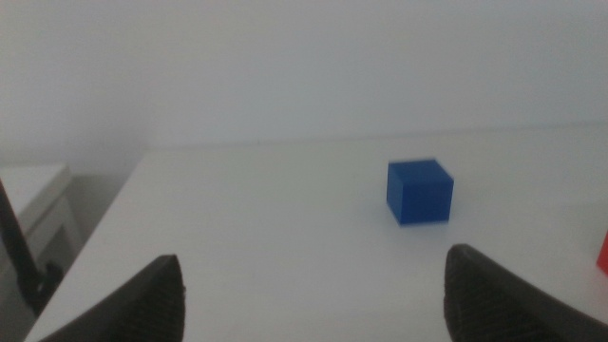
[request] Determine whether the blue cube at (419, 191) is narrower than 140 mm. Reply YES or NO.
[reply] YES.
